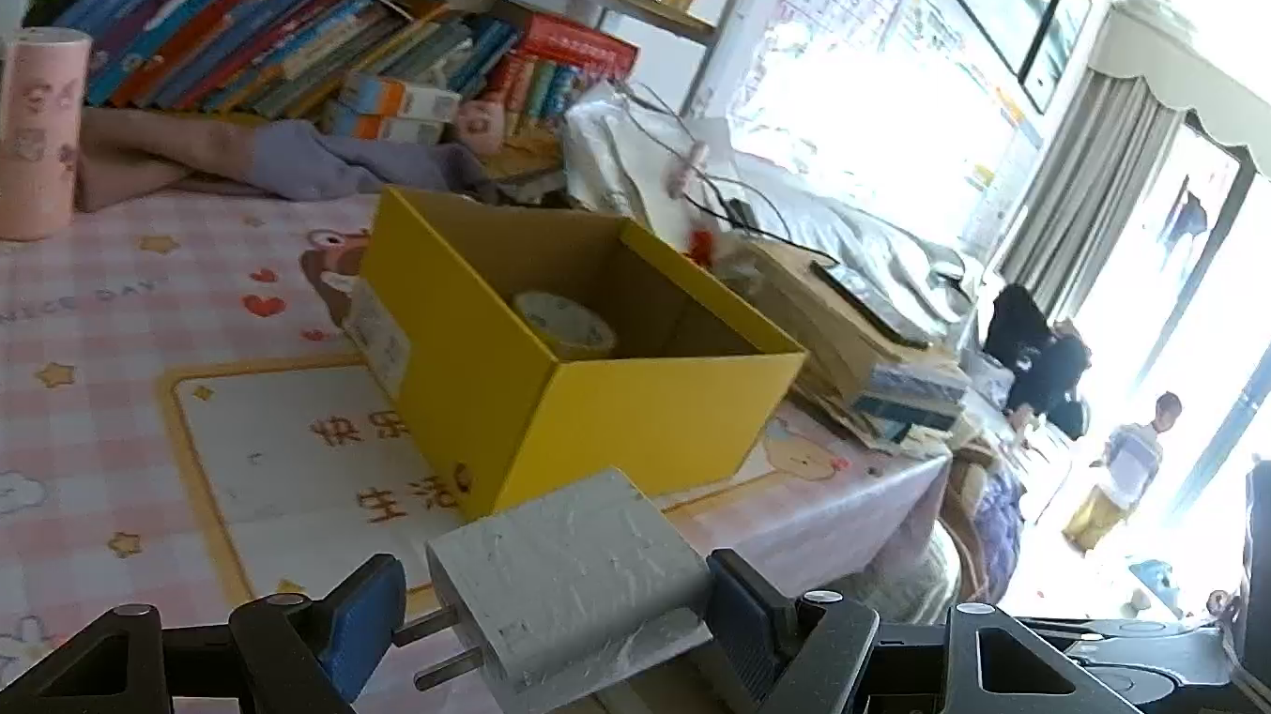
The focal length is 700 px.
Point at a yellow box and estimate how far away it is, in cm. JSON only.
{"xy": [510, 422], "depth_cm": 34.8}
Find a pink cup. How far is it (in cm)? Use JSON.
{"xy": [36, 144], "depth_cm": 39.3}
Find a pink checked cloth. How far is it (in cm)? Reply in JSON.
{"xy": [20, 363], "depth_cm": 33.2}
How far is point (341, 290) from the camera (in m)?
0.55
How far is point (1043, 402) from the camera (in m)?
2.30
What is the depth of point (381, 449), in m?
0.41
